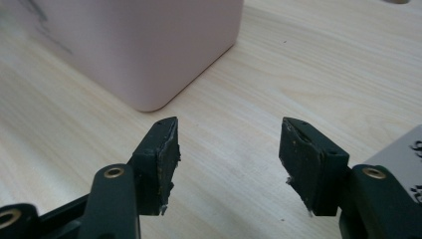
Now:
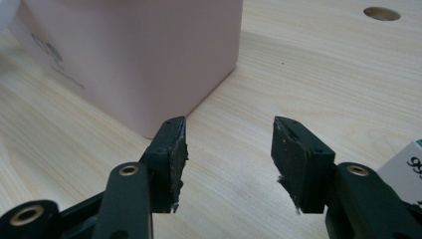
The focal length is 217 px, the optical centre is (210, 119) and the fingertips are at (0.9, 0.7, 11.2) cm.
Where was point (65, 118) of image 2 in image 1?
[51, 85]
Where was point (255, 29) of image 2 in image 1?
[259, 4]
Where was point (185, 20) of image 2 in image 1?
out of view
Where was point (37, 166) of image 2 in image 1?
[21, 134]
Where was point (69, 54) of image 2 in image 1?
[56, 15]
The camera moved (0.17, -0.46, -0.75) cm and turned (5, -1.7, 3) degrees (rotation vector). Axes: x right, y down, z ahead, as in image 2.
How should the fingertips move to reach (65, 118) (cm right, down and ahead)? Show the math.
Same point in image 1: (51, 85)
Lens distortion: small
Without the rotation = (51, 85) rotated by (-5, 1.7, -3) degrees = (61, 113)
Disparity in y = 113 - 118 = -5 px, too small to triangulate
Depth by eye ≈ 21.3 cm
Right of the camera ≈ -14.4 cm
Down from the camera ≈ -0.1 cm
From the fingertips = (right, down, depth) - fingertips = (-14.4, -0.1, 21.3) - (0.9, 0.7, 11.2) = (-15.3, -0.8, 10.1) cm
Between the fingers? no
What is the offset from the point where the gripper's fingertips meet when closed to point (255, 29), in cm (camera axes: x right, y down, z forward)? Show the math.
Same point in image 1: (259, 4)
Lens distortion: small
Without the rotation = (259, 4) rotated by (-5, 1.7, -3) degrees = (258, 24)
Disparity in y = 24 - 29 = -5 px, too small to triangulate
Depth by eye ≈ 31.4 cm
Right of the camera = (x - centre x) × depth / focal length = (255 - 210) × 31.4 / 217 = 6.5 cm
Down from the camera = (y - centre y) × depth / focal length = (29 - 119) × 31.4 / 217 = -13.0 cm
From the fingertips = (right, down, depth) - fingertips = (6.5, -13.0, 31.4) - (0.9, 0.7, 11.2) = (5.6, -13.7, 20.2) cm
Between the fingers? no
